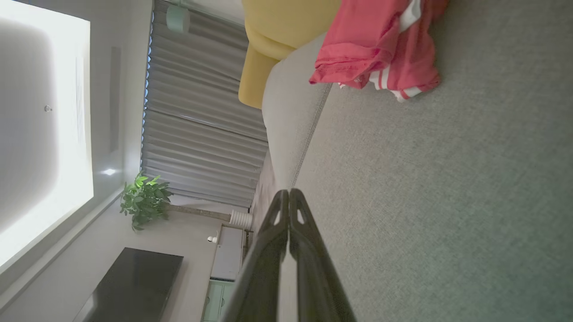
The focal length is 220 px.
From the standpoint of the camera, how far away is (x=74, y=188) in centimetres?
291.6

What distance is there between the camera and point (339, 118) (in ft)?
1.000

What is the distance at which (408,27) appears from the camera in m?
0.157

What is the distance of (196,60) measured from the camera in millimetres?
3241

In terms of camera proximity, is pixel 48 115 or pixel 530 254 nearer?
pixel 530 254

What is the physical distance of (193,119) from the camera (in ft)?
11.853

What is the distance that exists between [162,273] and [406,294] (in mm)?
3114

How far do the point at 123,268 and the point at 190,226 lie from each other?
1.060 m

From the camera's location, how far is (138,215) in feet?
10.625

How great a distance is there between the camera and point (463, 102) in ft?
0.459

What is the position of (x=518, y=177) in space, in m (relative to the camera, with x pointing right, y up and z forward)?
(0.117, 0.001, 0.106)

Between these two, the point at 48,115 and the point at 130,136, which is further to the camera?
the point at 130,136

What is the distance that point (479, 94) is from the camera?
0.430ft

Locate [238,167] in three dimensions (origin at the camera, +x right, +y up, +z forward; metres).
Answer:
(-0.898, 0.214, 4.095)

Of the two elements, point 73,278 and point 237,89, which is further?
point 237,89

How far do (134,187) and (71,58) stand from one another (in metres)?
1.766

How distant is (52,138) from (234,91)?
2329 millimetres

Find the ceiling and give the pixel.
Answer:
(40, 133)
